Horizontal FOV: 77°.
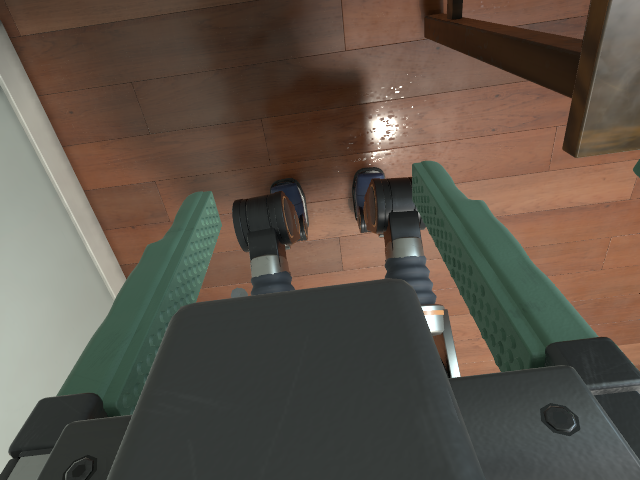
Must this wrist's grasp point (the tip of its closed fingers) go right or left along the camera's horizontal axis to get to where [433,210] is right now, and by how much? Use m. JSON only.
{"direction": "right", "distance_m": 0.040}

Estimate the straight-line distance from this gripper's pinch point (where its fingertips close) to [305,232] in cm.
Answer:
102.1

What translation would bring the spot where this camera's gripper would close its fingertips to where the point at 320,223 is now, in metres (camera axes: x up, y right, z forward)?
(0.035, 0.004, 1.154)

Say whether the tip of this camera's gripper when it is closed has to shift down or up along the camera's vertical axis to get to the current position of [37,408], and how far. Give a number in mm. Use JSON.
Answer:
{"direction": "down", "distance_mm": 51}

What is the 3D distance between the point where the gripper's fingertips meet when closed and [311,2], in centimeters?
99.8

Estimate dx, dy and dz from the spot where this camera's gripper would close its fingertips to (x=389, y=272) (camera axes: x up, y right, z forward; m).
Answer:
(-0.081, 0.135, 0.603)

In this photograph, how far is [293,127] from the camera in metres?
1.152

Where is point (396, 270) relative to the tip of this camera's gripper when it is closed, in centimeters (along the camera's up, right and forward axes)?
(-7.5, 14.5, 58.6)

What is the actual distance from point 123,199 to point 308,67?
0.690m

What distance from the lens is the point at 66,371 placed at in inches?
42.32

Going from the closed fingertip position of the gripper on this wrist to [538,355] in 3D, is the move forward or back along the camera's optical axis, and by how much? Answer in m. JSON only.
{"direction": "back", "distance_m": 0.090}

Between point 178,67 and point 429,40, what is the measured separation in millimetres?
656

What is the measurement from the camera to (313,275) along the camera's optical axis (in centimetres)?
143.4

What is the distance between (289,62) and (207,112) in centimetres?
26.4

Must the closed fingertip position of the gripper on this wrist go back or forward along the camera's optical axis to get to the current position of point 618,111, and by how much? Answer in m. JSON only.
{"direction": "forward", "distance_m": 0.235}

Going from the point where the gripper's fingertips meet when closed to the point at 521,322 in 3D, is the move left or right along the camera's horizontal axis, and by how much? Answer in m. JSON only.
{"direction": "right", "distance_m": 0.045}

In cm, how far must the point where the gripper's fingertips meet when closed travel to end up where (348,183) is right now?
109.8

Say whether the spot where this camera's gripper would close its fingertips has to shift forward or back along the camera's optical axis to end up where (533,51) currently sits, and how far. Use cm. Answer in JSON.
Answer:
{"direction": "forward", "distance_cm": 36.9}

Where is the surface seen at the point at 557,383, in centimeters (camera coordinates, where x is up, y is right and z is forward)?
(-2.1, 3.5, 5.9)

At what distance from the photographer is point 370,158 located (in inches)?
47.63
